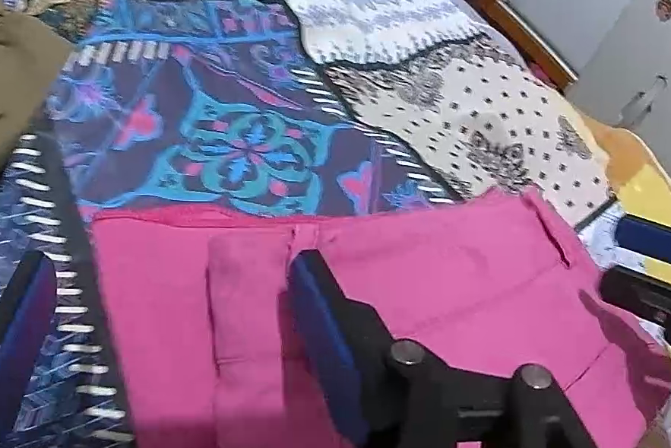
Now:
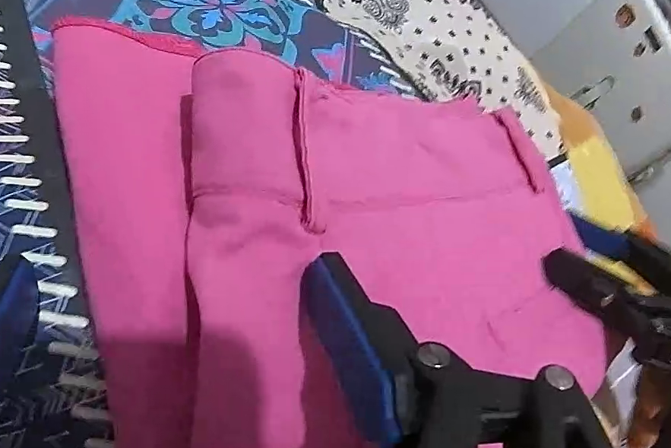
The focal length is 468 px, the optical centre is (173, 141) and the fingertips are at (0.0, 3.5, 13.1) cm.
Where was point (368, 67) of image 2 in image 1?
[396, 178]
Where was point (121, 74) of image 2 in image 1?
[155, 256]
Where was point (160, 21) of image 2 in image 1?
[192, 179]
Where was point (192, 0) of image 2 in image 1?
[222, 146]
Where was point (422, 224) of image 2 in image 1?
[447, 339]
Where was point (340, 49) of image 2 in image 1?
[367, 168]
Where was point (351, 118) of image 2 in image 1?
[368, 249]
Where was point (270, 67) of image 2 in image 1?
[272, 238]
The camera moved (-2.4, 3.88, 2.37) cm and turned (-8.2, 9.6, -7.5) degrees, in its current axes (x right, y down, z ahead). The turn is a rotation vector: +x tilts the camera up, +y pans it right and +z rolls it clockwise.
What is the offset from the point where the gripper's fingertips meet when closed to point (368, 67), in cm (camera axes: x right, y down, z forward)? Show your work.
In image 1: (396, 178)
Lens distortion: too large to triangulate
Depth by eye ≈ 23.6 cm
Right of the camera ≈ 10.6 cm
Down from the camera ≈ -4.0 cm
Offset = (right, down, depth) − fingertips = (10.6, -4.0, 23.6) − (0.0, 3.5, 13.1) = (10.6, -7.5, 10.5) cm
Would closing now pinch that exact spot? no
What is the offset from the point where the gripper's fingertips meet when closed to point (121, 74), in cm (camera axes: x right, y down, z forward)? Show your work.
In image 1: (155, 256)
Lens distortion: small
With the camera's turn undone = (155, 256) rotated by (8.2, -9.6, 7.5) degrees = (66, 180)
Disparity in y = 180 − 74 = 106 px
Pixels from centre = 180 − 141 = 39 px
Depth = (focal length × move down − pixels from centre × move ahead) / disparity = (468 × 3.88 − 39 × 2.37) / 106 = (1815.84 − 92.43) / 106 = 1723.41 / 106 = 16.3 cm
Right of the camera = (x − centre x) × depth / focal length = (121 − 173) × 16.3 / 468 = -1.8 cm
Down from the camera = (y − centre y) × depth / focal length = (74 − 141) × 16.3 / 468 = -2.3 cm
Offset = (right, down, depth) − fingertips = (-1.8, -2.3, 16.3) − (0.0, 3.5, 13.1) = (-1.8, -5.8, 3.2) cm
Would closing now pinch that exact spot? no
